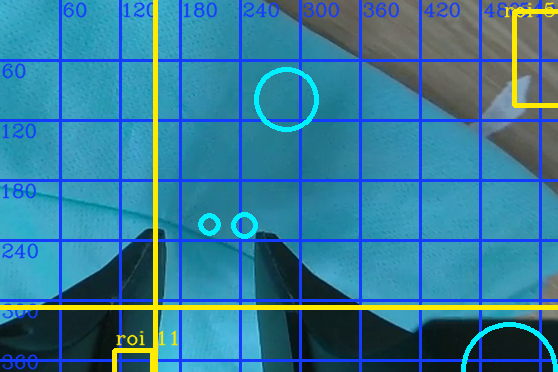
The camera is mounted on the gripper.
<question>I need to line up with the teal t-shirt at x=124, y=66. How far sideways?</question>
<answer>24 millimeters to the left, more or less.</answer>
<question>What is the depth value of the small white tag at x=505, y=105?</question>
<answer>Estimated at 154 millimeters.</answer>
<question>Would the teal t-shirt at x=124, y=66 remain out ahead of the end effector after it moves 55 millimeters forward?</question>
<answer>no</answer>
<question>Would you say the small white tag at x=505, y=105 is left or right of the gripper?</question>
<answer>It's right for the small white tag at x=505, y=105.</answer>
